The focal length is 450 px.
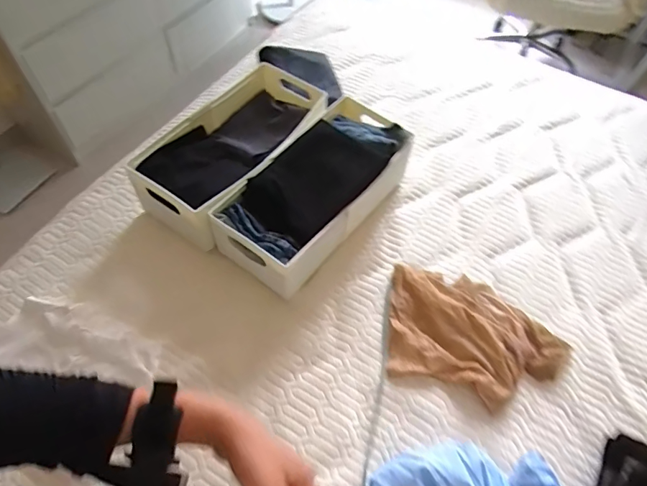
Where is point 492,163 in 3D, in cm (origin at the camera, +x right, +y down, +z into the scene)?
(43.1, -20.2, 115.2)

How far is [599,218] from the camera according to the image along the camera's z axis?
1.06 meters

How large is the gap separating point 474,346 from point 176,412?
624 mm

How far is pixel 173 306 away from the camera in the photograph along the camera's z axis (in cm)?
92.6

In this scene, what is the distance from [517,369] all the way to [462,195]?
43.6cm

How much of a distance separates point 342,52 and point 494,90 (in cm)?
46.9

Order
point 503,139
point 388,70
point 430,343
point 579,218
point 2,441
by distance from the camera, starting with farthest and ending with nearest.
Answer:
1. point 388,70
2. point 503,139
3. point 579,218
4. point 430,343
5. point 2,441

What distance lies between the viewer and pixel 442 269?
0.97 meters

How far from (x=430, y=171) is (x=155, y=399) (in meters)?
0.90

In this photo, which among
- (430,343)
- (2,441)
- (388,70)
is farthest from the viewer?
(388,70)

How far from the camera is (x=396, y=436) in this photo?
780mm

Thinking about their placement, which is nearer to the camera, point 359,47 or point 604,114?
point 604,114

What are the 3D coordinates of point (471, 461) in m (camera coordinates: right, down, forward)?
(0.224, 0.331, 0.683)

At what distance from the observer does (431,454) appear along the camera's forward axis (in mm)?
694

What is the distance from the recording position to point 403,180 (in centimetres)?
108.3

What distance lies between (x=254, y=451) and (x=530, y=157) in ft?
3.50

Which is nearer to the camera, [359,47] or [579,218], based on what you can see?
[579,218]

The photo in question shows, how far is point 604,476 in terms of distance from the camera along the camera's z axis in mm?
726

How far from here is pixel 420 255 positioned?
98.5 centimetres

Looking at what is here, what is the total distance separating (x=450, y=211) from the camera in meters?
1.06

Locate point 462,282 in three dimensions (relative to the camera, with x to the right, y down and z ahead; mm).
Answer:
(286, 82, 929)

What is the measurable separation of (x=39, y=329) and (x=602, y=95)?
1540mm

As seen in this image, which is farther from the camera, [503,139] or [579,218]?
[503,139]
